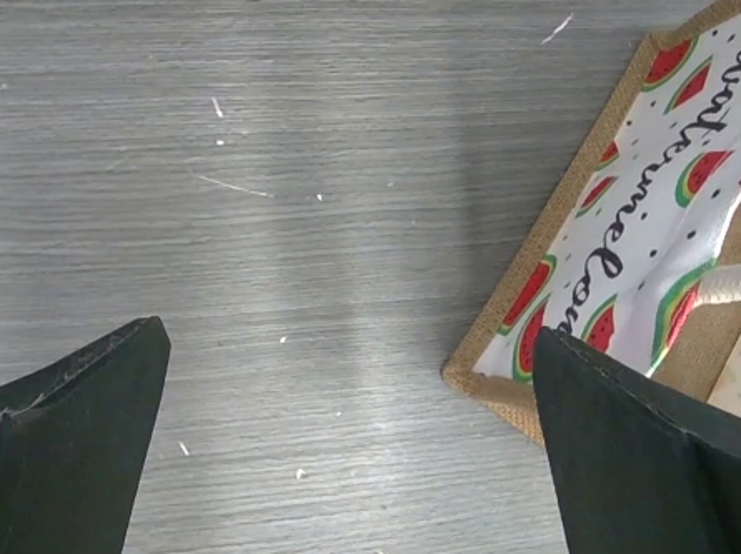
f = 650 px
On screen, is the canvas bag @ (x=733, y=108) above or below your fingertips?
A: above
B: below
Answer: A
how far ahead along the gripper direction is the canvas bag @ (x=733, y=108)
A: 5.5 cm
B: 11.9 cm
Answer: B
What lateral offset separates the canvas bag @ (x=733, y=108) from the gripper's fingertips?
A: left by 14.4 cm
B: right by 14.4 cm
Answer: B
